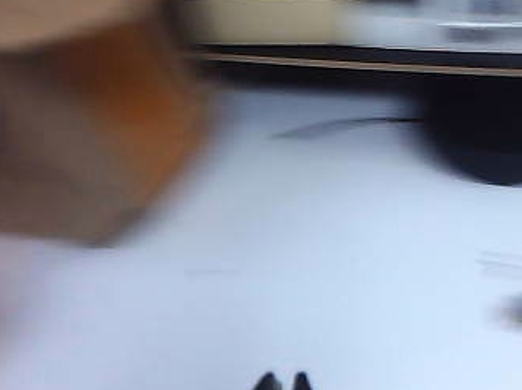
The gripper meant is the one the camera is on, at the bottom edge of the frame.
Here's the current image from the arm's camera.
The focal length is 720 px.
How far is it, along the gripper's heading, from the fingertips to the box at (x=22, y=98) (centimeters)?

17.1 cm

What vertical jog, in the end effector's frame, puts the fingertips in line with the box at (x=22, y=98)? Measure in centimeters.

down 6.1 cm

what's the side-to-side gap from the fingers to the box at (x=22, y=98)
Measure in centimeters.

left 12.2 cm

